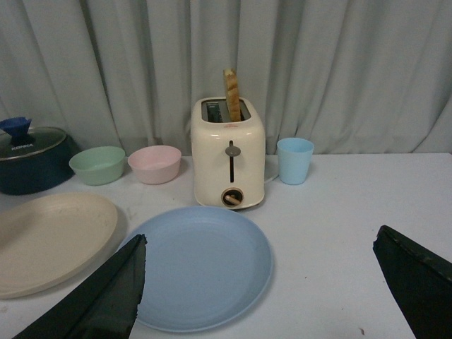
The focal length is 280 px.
is the blue plate seen at (209, 260) within 0.2m of the gripper fingertips, measured straight-line? Write 1 for yes and 0 for no.
0

Where is the blue plate seen at (209, 260) vertically in the frame compared to the cream toaster, up or down?
down

